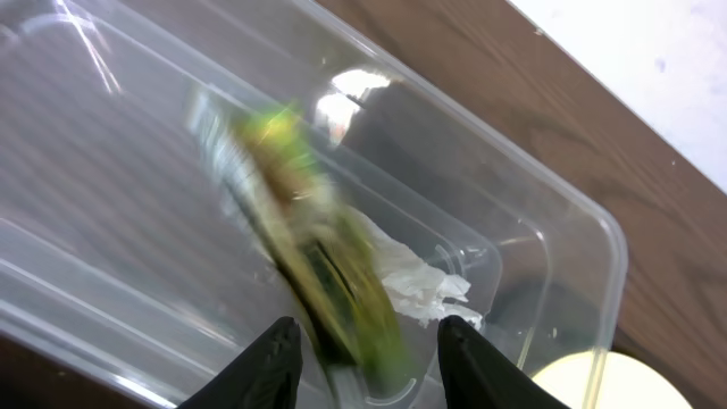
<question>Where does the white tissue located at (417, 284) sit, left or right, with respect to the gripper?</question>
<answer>right</answer>
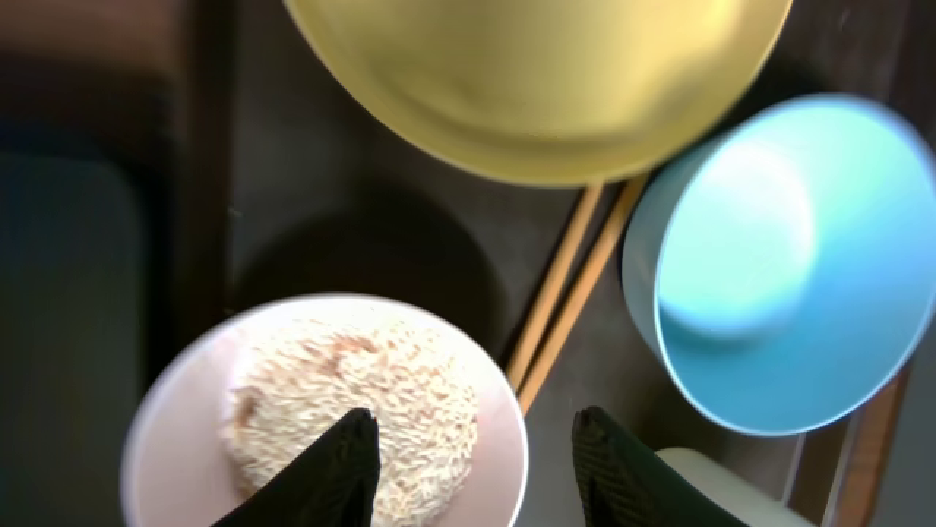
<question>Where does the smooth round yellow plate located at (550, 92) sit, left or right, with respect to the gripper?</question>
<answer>right</answer>
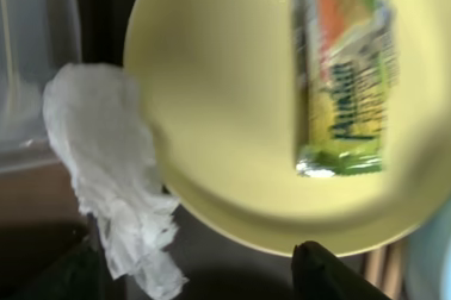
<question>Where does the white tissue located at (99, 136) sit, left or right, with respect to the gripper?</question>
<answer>left</answer>
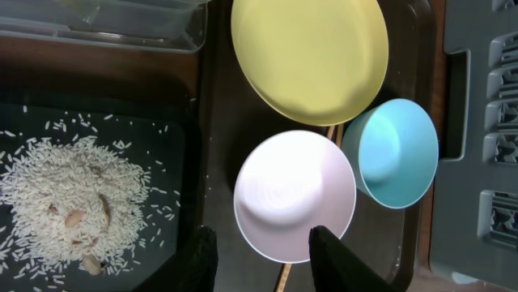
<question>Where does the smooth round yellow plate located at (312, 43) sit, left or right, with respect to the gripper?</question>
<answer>right</answer>
